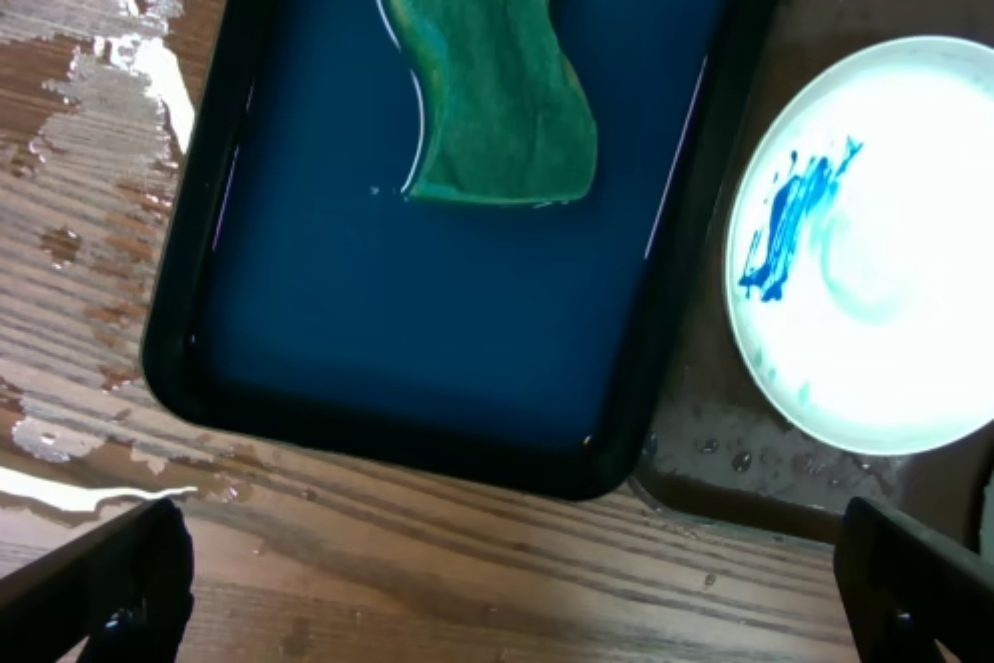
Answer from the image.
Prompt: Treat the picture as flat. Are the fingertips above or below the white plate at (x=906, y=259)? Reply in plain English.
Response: In the picture, the fingertips are below the white plate at (x=906, y=259).

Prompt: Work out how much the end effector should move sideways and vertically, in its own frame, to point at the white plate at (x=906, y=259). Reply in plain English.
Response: Move the gripper 18.6 cm right and 4.3 cm down.

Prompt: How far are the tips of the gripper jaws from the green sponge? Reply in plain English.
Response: 17.2 cm in a straight line.

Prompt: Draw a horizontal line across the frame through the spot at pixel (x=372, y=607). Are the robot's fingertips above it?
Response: Yes.

